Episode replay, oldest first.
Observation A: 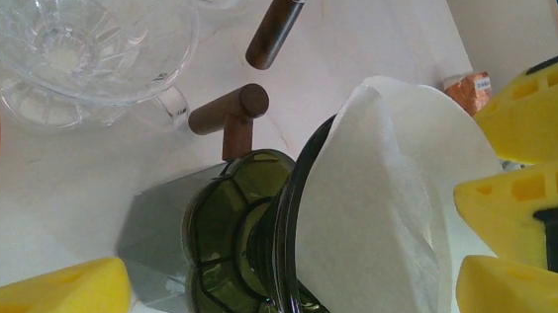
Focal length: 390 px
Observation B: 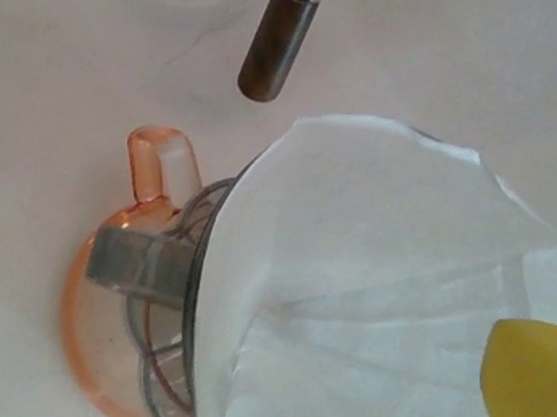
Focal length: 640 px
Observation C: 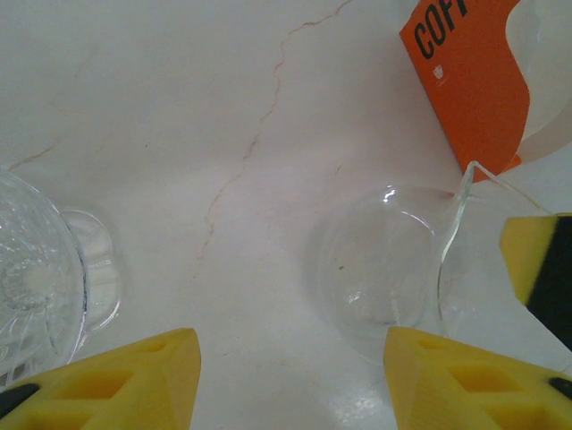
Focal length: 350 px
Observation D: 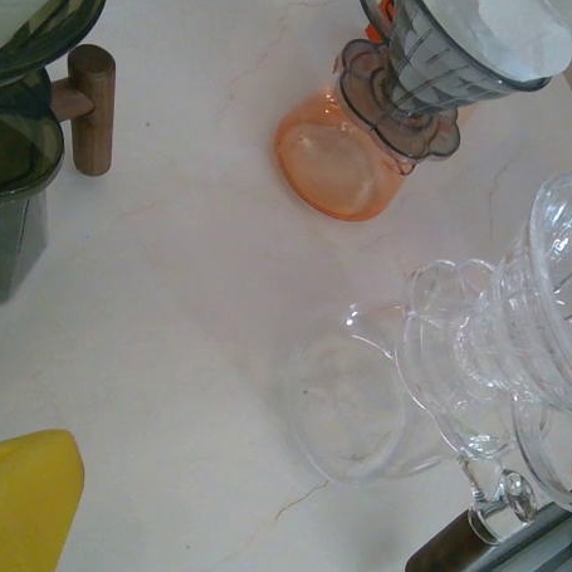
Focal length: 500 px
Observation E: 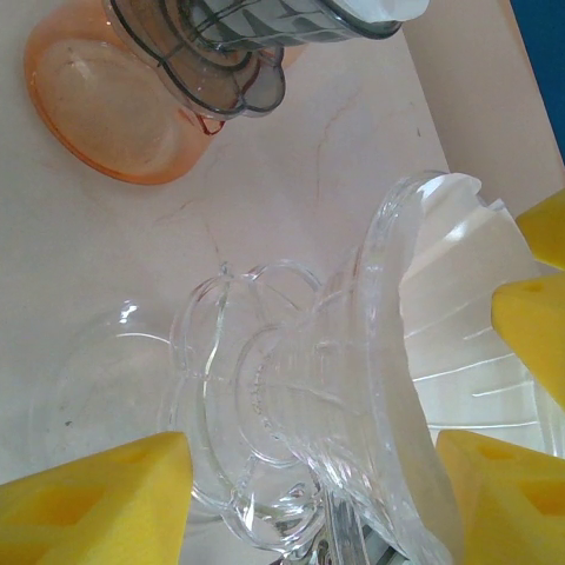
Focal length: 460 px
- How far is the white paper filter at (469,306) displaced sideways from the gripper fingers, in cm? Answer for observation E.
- 5.0cm to the right, approximately.
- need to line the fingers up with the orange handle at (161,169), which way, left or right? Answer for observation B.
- The orange handle at (161,169)? left.
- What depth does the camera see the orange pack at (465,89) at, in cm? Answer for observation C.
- 22.0cm from the camera.
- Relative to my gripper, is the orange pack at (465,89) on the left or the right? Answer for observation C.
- right
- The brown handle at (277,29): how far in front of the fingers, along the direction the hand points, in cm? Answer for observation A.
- 21.0cm more.
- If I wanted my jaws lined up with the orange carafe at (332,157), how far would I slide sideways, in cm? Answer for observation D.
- 0.7cm to the right, approximately.
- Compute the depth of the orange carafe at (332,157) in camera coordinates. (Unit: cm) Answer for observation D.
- The orange carafe at (332,157) sits about 39.7cm away.
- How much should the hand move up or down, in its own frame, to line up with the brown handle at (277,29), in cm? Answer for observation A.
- Nudge it 1.8cm up.
